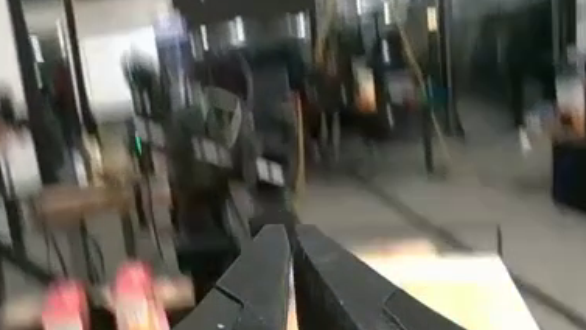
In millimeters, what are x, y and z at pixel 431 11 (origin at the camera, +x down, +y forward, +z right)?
(-977, 3306, 873)

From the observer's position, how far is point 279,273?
0.081 m

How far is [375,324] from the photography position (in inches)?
2.58

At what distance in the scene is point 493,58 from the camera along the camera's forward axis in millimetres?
3554

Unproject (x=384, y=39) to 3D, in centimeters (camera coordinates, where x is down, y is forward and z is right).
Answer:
(-77.3, 318.3, 55.8)

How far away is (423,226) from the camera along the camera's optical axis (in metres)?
2.696

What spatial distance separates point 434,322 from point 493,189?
10.898 ft

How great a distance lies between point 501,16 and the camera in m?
3.514

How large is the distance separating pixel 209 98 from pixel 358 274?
48.8cm

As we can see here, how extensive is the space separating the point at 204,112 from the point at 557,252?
2286mm

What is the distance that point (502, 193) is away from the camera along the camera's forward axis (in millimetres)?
3105

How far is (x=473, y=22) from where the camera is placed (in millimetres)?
3450

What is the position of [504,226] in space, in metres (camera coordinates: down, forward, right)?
(0.312, 2.662, 1.066)

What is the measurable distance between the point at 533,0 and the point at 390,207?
6.056 feet

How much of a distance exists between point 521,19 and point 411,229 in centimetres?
186.6

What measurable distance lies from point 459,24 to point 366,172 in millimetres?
1147

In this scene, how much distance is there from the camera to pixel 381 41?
3.175m

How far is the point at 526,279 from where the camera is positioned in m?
2.181
